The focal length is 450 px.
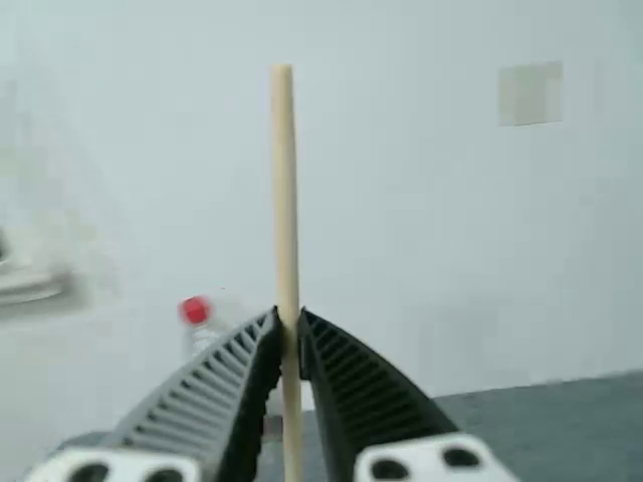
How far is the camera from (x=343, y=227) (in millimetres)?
526

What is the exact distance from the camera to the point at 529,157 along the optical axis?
49.5cm

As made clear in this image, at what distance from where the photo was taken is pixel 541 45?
0.461m

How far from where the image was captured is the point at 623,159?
1.618 feet

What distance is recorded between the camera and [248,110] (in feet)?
1.582

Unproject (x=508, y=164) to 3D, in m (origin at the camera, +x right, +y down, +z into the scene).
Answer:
(0.206, -0.085, 0.498)

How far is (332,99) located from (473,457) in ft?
1.463

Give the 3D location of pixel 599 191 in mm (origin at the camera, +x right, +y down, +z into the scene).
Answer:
(309, -56, 505)

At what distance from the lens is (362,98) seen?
1.571ft

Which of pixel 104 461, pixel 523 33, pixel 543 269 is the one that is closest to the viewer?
pixel 104 461

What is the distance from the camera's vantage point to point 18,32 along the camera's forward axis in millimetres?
463

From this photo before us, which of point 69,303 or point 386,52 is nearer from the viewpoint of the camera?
point 386,52

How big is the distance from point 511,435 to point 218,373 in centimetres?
52.5

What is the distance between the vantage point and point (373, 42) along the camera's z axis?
462mm

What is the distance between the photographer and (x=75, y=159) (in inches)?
19.88

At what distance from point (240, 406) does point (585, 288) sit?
22.26 inches

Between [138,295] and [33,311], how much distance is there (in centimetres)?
13.9

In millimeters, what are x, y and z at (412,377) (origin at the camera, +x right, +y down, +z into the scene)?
(120, 176, 593)

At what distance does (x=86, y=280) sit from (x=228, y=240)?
0.608ft

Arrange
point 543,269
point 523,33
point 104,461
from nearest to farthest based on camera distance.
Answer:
1. point 104,461
2. point 523,33
3. point 543,269

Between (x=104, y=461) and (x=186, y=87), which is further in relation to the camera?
(x=186, y=87)

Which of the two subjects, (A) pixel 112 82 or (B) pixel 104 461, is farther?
(A) pixel 112 82

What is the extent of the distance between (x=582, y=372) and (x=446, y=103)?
1.269 feet
